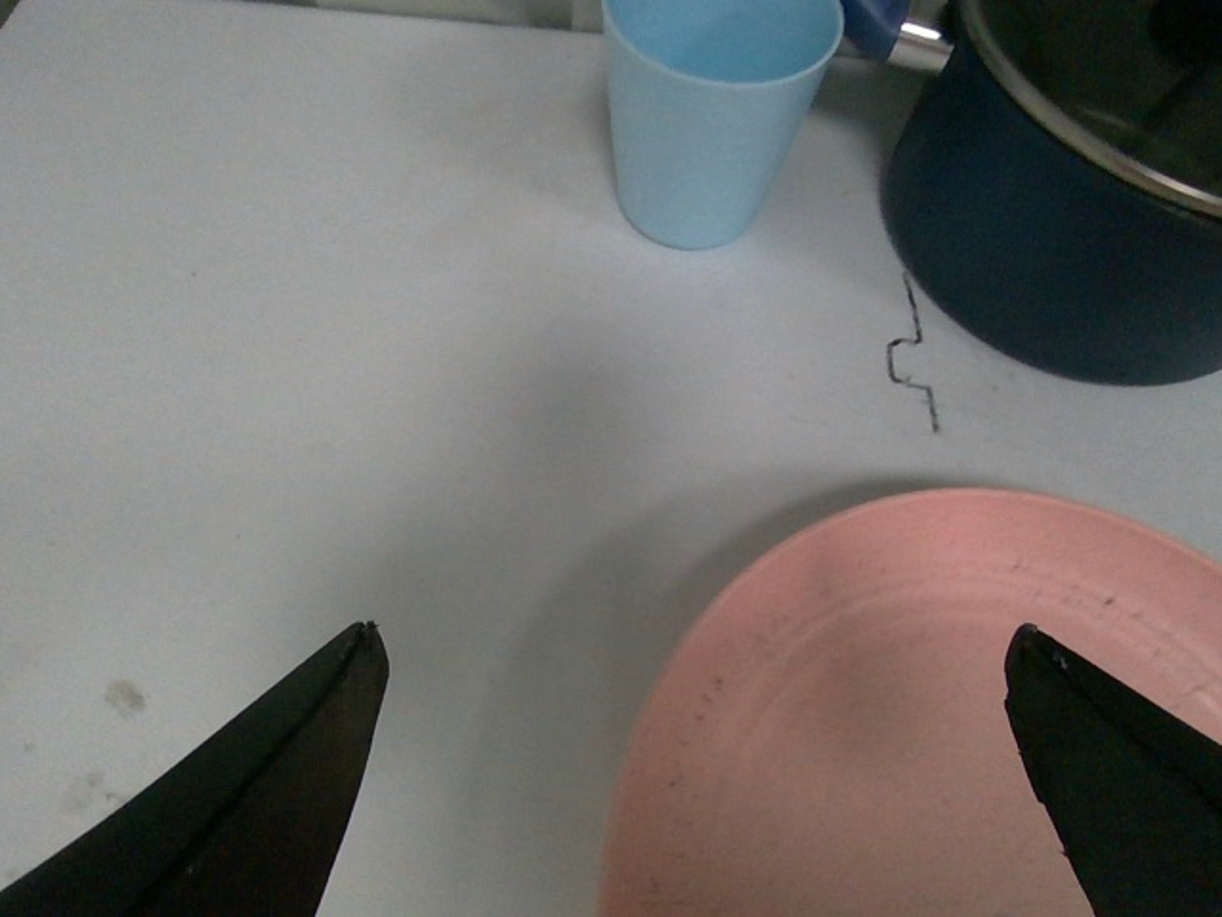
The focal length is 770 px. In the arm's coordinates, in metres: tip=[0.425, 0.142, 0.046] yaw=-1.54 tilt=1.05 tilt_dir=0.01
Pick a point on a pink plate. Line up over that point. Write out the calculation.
Pink plate: at (825, 768)
Spot straight below the gripper: (619, 765)
Offset right in the picture ≈ 0.060 m
Offset up in the picture ≈ 0.003 m
Picture right, in the arm's axes = (cos(yaw), sin(yaw)) = (cos(-1.54), sin(-1.54)) = (0.031, -1.000)
Picture up, in the arm's axes = (-sin(yaw), cos(yaw)) = (1.000, 0.031)
Move = offset right · picture right + offset up · picture up = 0.060 · (0.031, -1.000) + 0.003 · (1.000, 0.031) = (0.005, -0.060) m
Target = tip + move = (0.425, 0.142) + (0.005, -0.060) = (0.430, 0.082) m
Length of the move = √(0.005² + (-0.060)²) = 0.060 m
Lined up before moving (within 0.02 m)? 0.060 ≥ 0.02, so no
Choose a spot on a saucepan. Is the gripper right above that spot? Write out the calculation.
Saucepan: at (1054, 176)
Spot straight below the gripper: (619, 765)
Offset right in the picture ≈ 0.127 m
Offset up in the picture ≈ 0.160 m
Picture right, in the arm's axes = (cos(yaw), sin(yaw)) = (cos(-1.54), sin(-1.54)) = (0.031, -1.000)
Picture up, in the arm's axes = (-sin(yaw), cos(yaw)) = (1.000, 0.031)
Move = offset right · picture right + offset up · picture up = 0.127 · (0.031, -1.000) + 0.160 · (1.000, 0.031) = (0.164, -0.122) m
Target = tip + move = (0.425, 0.142) + (0.164, -0.122) = (0.589, 0.020) m
Length of the move = √(0.164² + (-0.122)²) = 0.204 m
Lined up (within 0.02 m)? 0.204 ≥ 0.02, so no
